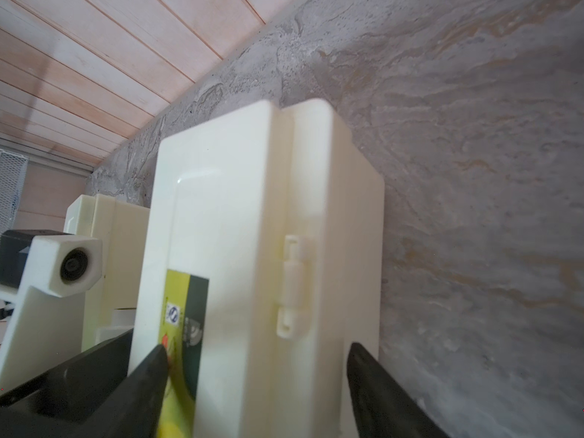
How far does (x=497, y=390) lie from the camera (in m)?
0.12

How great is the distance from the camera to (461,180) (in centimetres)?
13.4

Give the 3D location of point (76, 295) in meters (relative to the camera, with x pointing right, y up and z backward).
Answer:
(-0.133, -0.044, -0.137)

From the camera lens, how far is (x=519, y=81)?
0.420 feet

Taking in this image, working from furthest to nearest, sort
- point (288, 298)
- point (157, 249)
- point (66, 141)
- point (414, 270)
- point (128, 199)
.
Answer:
point (66, 141) > point (128, 199) > point (414, 270) > point (157, 249) > point (288, 298)

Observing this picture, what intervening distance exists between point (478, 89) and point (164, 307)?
0.18 m

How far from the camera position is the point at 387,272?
146mm

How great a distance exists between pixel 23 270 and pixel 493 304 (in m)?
0.24

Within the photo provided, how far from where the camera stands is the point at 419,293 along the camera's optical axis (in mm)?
136

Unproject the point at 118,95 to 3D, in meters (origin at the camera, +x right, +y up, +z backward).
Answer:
(-0.305, 0.201, -0.397)

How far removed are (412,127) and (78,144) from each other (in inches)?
28.54

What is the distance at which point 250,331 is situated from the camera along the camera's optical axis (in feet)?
0.25

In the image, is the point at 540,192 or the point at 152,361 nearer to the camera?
the point at 152,361

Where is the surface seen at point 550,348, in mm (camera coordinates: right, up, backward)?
(97, -46, -109)

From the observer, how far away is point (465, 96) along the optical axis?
13.9cm

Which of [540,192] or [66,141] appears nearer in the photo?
[540,192]

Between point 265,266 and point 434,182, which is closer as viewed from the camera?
point 265,266

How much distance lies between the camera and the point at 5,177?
19.51 inches

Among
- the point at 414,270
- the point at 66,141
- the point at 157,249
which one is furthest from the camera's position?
the point at 66,141

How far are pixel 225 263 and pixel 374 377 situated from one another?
0.06 metres

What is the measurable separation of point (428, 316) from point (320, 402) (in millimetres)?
79

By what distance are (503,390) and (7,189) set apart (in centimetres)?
85.1

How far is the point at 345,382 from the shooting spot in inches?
3.73
